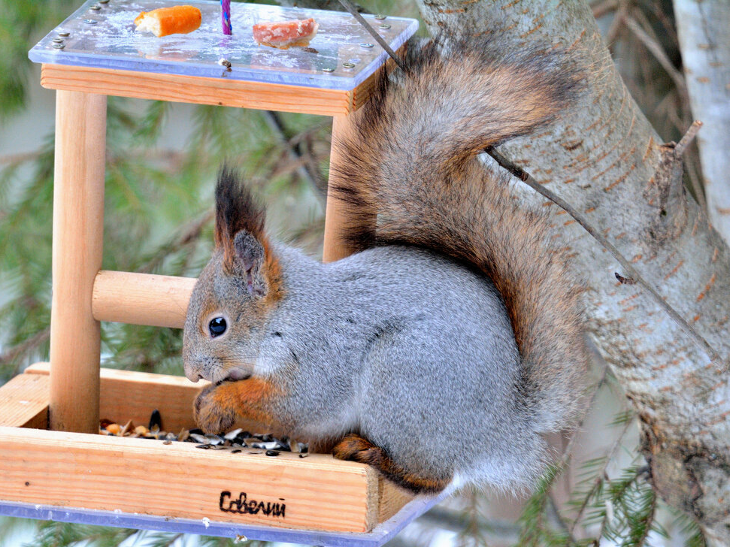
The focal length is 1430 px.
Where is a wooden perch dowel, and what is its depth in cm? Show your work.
Pixel: (140, 298)
Endpoints: (92, 295), (188, 301)
Size in the image = sqrt((188 - 92)**2 + (301 - 295)**2) = 96 px
Actual size ~ 4.7 cm
Distance from the camera = focal length * actual size / size in the image = 1430 * 4.7 / 96 = 70.0 cm
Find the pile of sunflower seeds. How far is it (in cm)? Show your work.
Pixel: (207, 439)
Endpoints: (101, 425), (307, 450)
Size in the image = sqrt((307 - 101)**2 + (450 - 425)**2) = 208 px
Actual size ~ 10.1 cm
Distance from the camera = focal length * actual size / size in the image = 1430 * 10.1 / 208 = 69.4 cm
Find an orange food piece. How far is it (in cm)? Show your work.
Pixel: (169, 20)
Endpoints: (133, 24), (200, 17)
Size in the image = sqrt((200 - 133)**2 + (24 - 17)**2) = 67 px
Actual size ~ 3.1 cm
Distance from the camera = focal length * actual size / size in the image = 1430 * 3.1 / 67 = 66.2 cm
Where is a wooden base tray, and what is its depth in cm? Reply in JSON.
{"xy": [151, 469], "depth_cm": 62.8}
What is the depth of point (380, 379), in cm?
65.5
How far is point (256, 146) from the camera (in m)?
0.88
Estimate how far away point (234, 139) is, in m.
0.87
